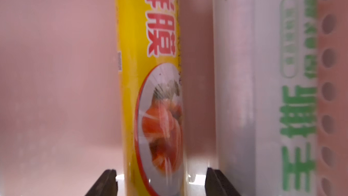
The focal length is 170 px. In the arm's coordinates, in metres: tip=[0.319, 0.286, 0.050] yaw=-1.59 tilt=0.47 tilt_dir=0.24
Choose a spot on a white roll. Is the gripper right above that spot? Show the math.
White roll: pixel (264, 65)
Going straight down, the gripper lands at: (160, 182)
Gap right in the image: about 0.049 m
Gap up in the image: about 0.059 m
Image right, in the arm's axes = (cos(yaw), sin(yaw)) = (cos(-1.59), sin(-1.59)) = (-0.019, -1.000)
Image up, in the arm's axes = (-sin(yaw), cos(yaw)) = (1.000, -0.019)
Move = gap right * image right + gap up * image up = 0.049 * (-0.019, -1.000) + 0.059 * (1.000, -0.019) = (0.058, -0.050) m
Goal = tip + move = (0.319, 0.286) + (0.058, -0.050) = (0.377, 0.236) m
Distance to move = sqrt(0.058^2 + (-0.050)^2) = 0.077 m
Lined up (within 0.02 m)? 0.077 >= 0.02, so no
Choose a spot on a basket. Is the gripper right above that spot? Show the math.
Basket: pixel (44, 65)
Going straight down, the gripper lands at: (160, 182)
Gap right in the image: about -0.101 m
Gap up in the image: about 0.064 m
Image right, in the arm's axes = (cos(yaw), sin(yaw)) = (cos(-1.59), sin(-1.59)) = (-0.019, -1.000)
Image up, in the arm's axes = (-sin(yaw), cos(yaw)) = (1.000, -0.019)
Move = gap right * image right + gap up * image up = -0.101 * (-0.019, -1.000) + 0.064 * (1.000, -0.019) = (0.066, 0.100) m
Goal = tip + move = (0.319, 0.286) + (0.066, 0.100) = (0.385, 0.386) m
Distance to move = sqrt(0.066^2 + 0.100^2) = 0.120 m
Lined up (within 0.02 m)? 0.120 >= 0.02, so no
